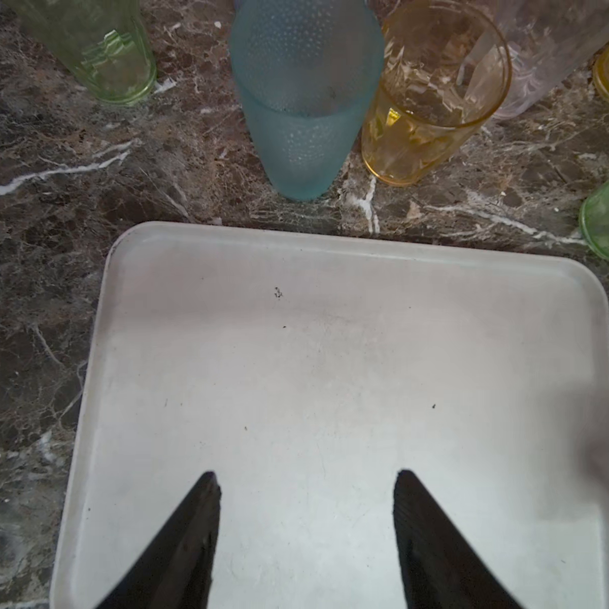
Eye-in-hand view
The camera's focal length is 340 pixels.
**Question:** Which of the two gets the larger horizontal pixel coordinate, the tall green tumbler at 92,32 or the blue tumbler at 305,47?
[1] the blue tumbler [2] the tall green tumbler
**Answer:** [1] the blue tumbler

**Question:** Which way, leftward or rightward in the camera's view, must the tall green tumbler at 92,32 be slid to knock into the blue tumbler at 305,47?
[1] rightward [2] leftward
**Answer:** [1] rightward

